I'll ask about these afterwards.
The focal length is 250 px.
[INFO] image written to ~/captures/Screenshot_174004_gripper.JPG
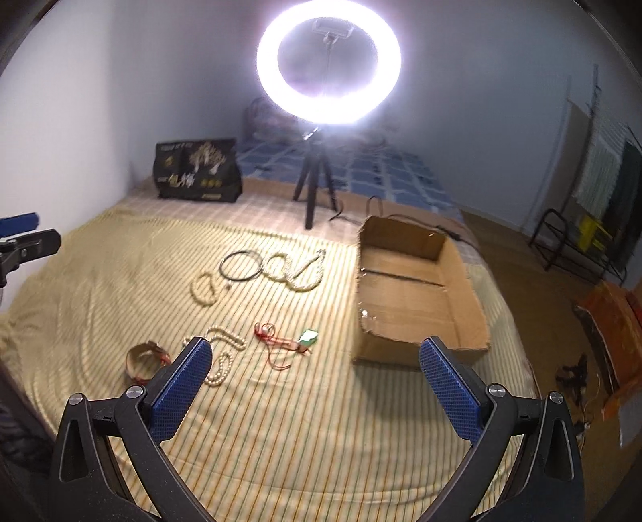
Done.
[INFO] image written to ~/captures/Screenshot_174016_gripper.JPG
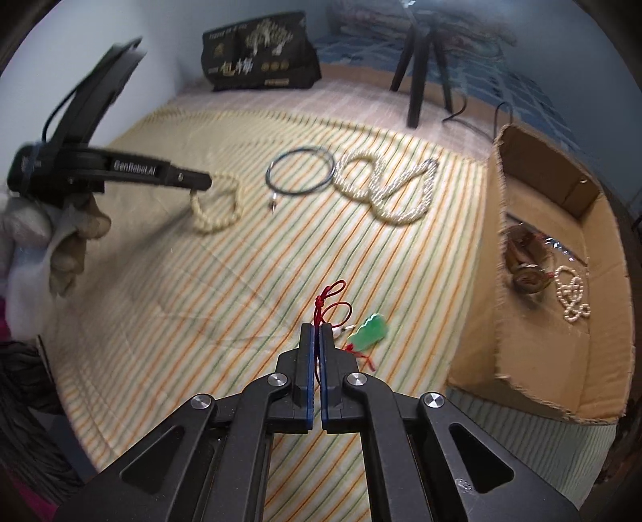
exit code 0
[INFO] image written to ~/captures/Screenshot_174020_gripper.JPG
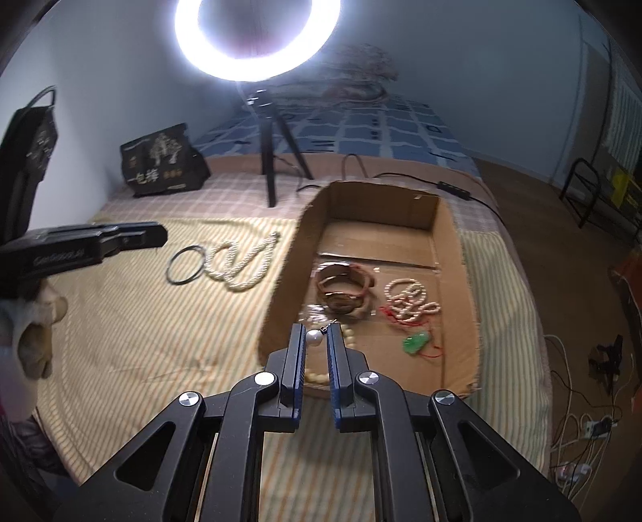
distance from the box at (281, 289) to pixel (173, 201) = 15.5 inches.
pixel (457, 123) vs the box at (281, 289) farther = Pixel (457, 123).
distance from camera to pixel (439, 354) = 8.2 inches.
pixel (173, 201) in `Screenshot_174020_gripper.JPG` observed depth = 17.9 inches.
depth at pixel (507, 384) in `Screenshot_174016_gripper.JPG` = 2.9 inches.
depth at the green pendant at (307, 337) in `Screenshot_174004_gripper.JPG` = 11.5 inches.
